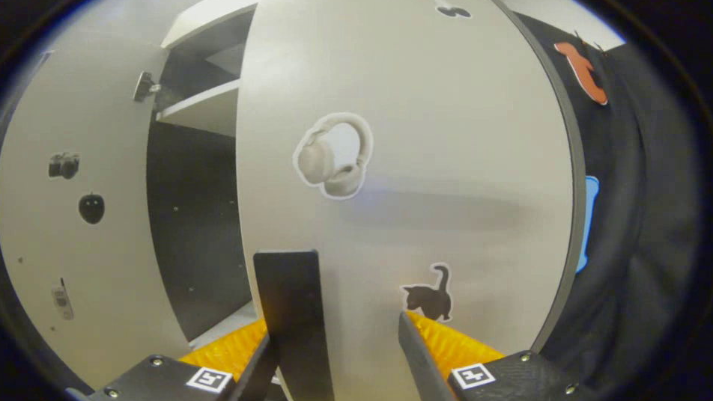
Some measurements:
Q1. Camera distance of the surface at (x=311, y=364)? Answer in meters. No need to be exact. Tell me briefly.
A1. The camera is separated from the surface at (x=311, y=364) by 0.11 meters.

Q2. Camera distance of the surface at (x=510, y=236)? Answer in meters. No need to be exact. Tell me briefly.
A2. The camera is separated from the surface at (x=510, y=236) by 0.14 meters.

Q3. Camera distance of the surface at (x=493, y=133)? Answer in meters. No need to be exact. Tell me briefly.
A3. The camera is separated from the surface at (x=493, y=133) by 0.14 meters.

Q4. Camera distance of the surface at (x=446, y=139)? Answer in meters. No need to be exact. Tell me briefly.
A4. The camera is separated from the surface at (x=446, y=139) by 0.14 meters.

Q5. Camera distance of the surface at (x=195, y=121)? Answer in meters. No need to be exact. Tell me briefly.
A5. The camera is separated from the surface at (x=195, y=121) by 0.33 meters.

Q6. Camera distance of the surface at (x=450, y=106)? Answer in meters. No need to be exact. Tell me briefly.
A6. The camera is separated from the surface at (x=450, y=106) by 0.14 meters.

